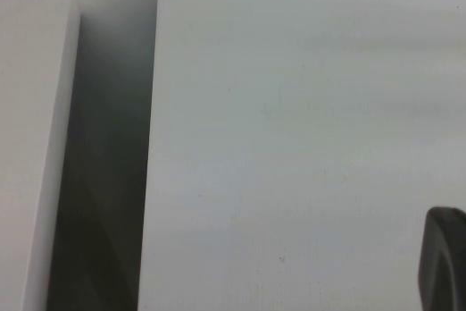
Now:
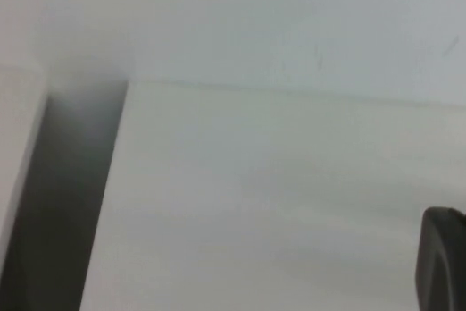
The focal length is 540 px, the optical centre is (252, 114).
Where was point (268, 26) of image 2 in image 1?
out of view
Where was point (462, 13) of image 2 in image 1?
out of view
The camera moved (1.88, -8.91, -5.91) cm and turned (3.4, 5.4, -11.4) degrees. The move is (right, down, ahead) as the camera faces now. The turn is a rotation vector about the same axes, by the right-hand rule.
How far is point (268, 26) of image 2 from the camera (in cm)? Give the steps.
In image 1: out of view, so can't triangulate
Depth ≈ 55.4 cm
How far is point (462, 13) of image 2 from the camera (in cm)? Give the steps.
In image 1: out of view, so can't triangulate
Depth ≈ 53.7 cm
